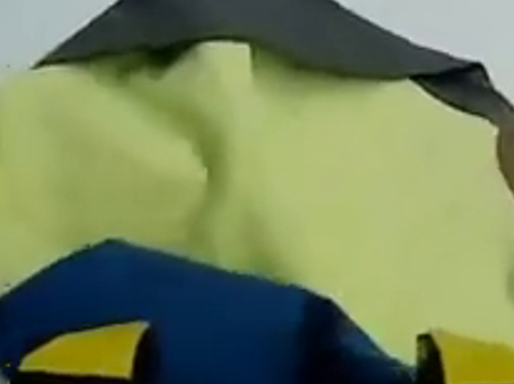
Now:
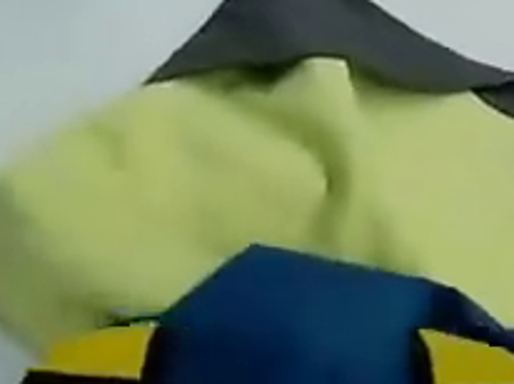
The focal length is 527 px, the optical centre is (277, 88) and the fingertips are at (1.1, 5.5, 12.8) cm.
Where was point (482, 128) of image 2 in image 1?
[420, 119]
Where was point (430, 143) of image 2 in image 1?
[350, 135]
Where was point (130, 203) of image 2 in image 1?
out of view
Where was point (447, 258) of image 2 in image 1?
[345, 263]
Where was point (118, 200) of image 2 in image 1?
out of view
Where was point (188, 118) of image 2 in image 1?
[69, 105]
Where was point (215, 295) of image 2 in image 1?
[57, 291]
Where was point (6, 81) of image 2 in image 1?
out of view
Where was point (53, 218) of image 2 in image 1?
out of view
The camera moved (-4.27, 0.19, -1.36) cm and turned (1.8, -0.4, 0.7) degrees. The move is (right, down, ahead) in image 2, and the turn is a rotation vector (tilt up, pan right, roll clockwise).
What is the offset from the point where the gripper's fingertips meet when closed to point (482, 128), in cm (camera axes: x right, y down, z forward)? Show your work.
Same point in image 1: (420, 119)
Lens distortion: too large to triangulate
Estimated depth: about 30.1 cm
Right of the camera: about 12.4 cm
Down from the camera: about 2.4 cm
From the fingertips = (right, down, depth) - fingertips = (12.4, 2.4, 30.1) - (1.1, 5.5, 12.8) = (11.3, -3.1, 17.3) cm
Between the fingers? no
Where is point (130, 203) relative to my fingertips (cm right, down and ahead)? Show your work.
Same point in image 1: out of view, so can't triangulate
Estimated depth: about 15.6 cm
Right of the camera: about -4.5 cm
Down from the camera: about 3.6 cm
From the fingertips = (right, down, depth) - fingertips = (-4.5, 3.6, 15.6) - (1.1, 5.5, 12.8) = (-5.6, -1.9, 2.8) cm
Between the fingers? no
